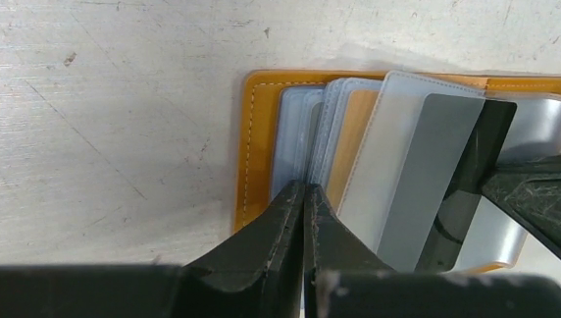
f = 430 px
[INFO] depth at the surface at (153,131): 5.3 inches
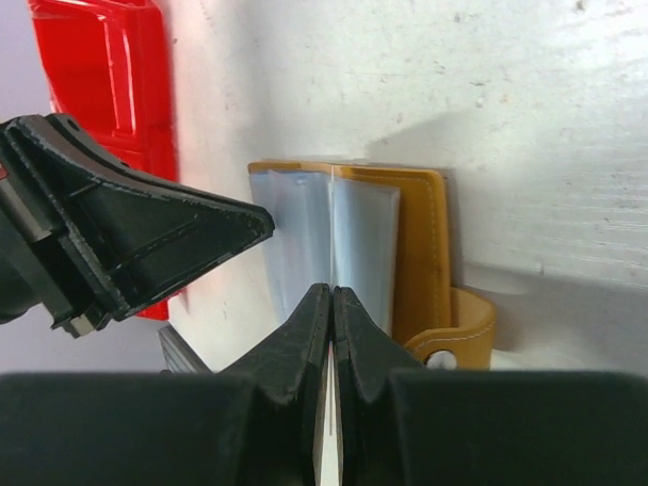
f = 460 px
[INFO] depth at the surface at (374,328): 4.0 inches
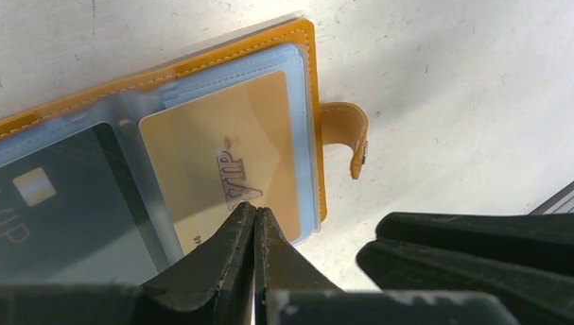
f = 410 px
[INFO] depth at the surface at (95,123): 4.8 inches
